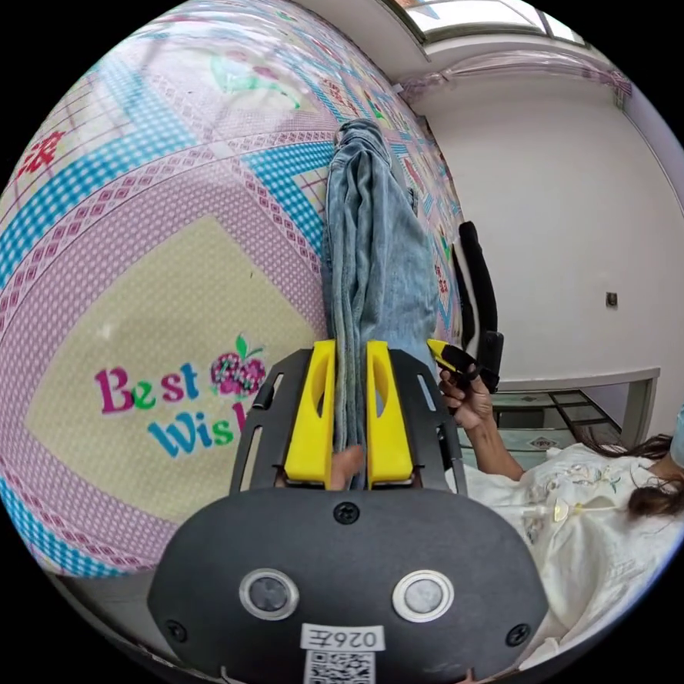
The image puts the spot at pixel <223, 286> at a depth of 124 millimetres.
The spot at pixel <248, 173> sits 133 millimetres from the camera.
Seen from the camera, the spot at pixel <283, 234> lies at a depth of 160 millimetres.
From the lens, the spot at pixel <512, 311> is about 1096 millimetres away.
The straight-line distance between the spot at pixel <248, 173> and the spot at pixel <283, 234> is 61 millimetres.
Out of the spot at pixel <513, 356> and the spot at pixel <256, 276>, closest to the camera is the spot at pixel <256, 276>.
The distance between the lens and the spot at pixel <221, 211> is 120 millimetres.
